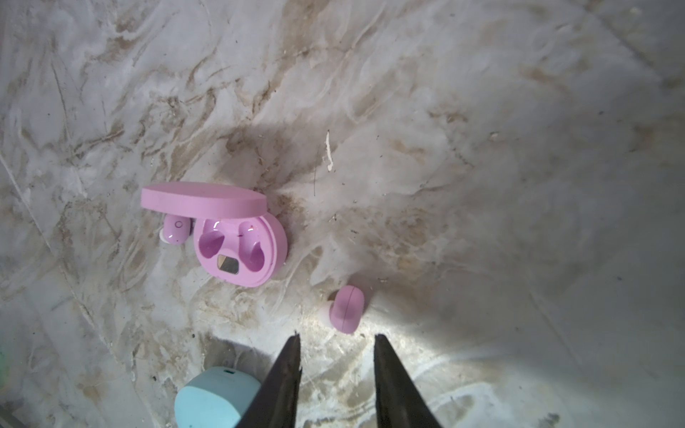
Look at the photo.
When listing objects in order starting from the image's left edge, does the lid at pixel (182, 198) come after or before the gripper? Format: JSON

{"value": "before"}

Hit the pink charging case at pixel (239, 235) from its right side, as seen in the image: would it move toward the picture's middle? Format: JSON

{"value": "no"}

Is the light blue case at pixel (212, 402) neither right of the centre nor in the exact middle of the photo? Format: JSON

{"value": "yes"}

